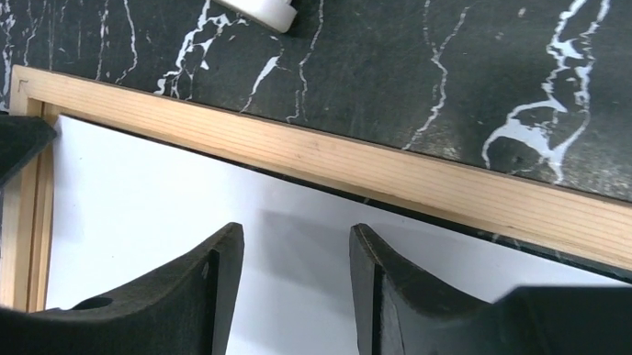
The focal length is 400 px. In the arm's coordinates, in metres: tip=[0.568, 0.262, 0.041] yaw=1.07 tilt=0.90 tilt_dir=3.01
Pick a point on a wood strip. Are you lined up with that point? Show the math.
Wood strip: pixel (629, 236)
Going straight down, the gripper lands at: (310, 226)
Gap right in the image ≈ 0.105 m
Gap up in the image ≈ 0.005 m, ignoring height (the point only appears below the landing spot because of the viewpoint)
Image right, in the arm's axes = (cos(yaw), sin(yaw)) = (cos(1.07), sin(1.07)) = (0.480, 0.877)
Image up, in the arm's axes = (-sin(yaw), cos(yaw)) = (-0.877, 0.480)
Move = gap right · image right + gap up · image up = 0.105 · (0.480, 0.877) + 0.005 · (-0.877, 0.480) = (0.046, 0.094) m
Goal = tip + move = (0.568, 0.262) + (0.046, 0.094) = (0.614, 0.356) m
Distance to move = √(0.046² + 0.094²) = 0.105 m
Lined up (within 0.02 m)? 0.105 ≥ 0.02, so no
